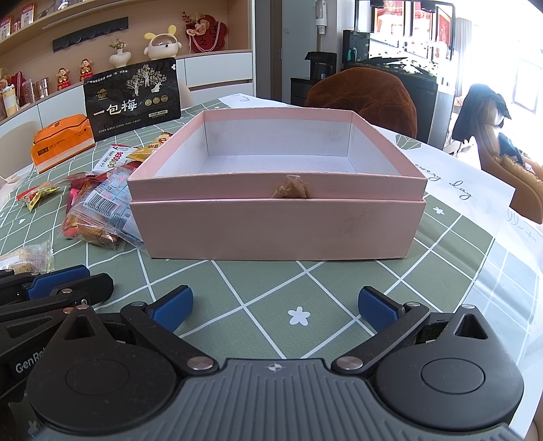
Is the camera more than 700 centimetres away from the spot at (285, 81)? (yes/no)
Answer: no
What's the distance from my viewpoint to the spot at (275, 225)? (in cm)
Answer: It's roughly 15.9 centimetres from the lens.
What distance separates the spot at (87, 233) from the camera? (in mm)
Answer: Looks like 180 millimetres.
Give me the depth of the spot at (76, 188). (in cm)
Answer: The camera is 24.4 centimetres from the spot at (76, 188).
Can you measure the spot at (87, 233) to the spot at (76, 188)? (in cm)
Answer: Looks like 11.8 centimetres.
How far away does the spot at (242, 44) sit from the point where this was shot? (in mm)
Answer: Estimated at 1255 millimetres.
